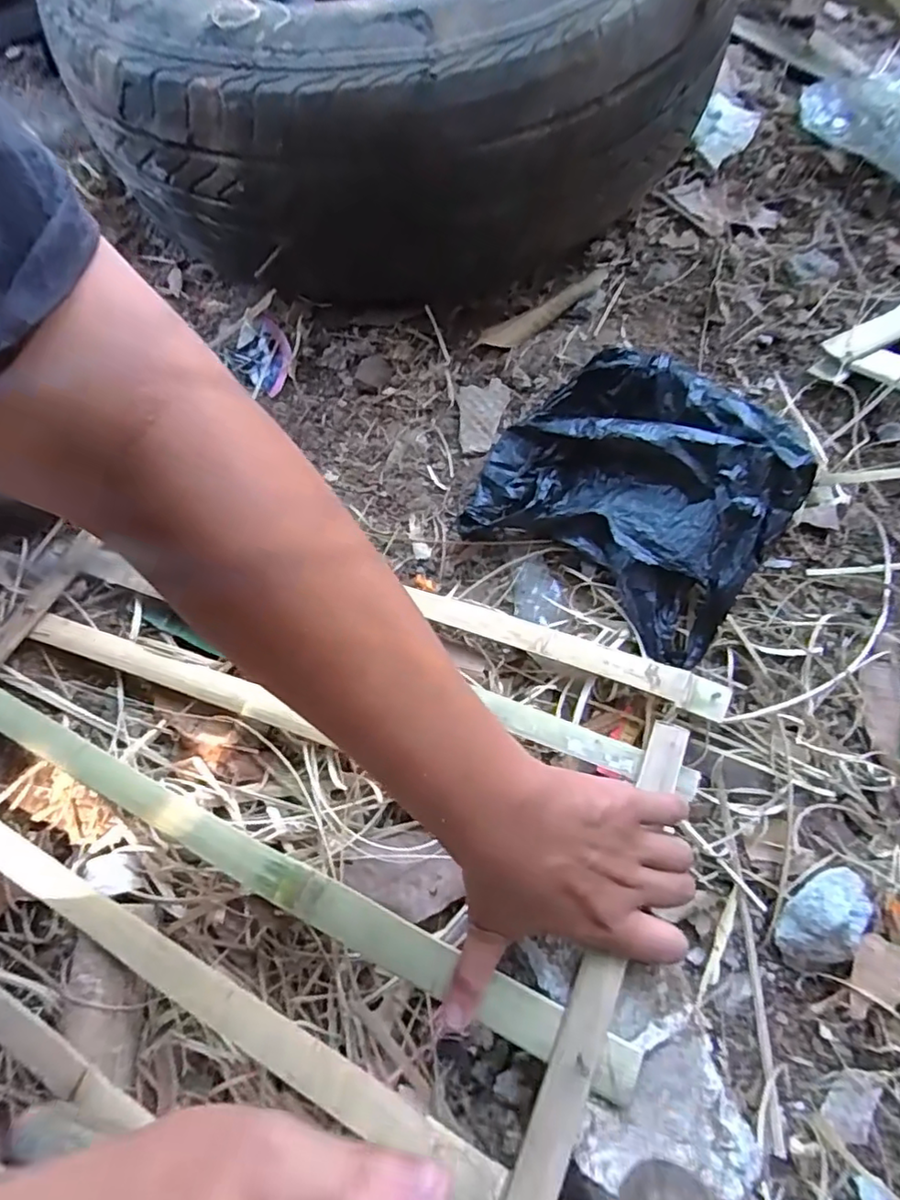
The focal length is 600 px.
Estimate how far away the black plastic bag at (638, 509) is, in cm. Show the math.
Edges: (504, 431), (743, 588)
True size ≈ 21.0 cm
Apparent size = √((743 − 504)² + (588 − 431)²) = 286 px
Depth = focal length × true size ÷ apparent size = 600 × 21.0 ÷ 286 = 44.1 cm
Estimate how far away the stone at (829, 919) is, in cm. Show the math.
Edges: (824, 870), (824, 969)
True size ≈ 6.0 cm
Apparent size = 969 − 870 = 99 px
Depth = focal length × true size ÷ apparent size = 600 × 6.0 ÷ 99 = 36.4 cm
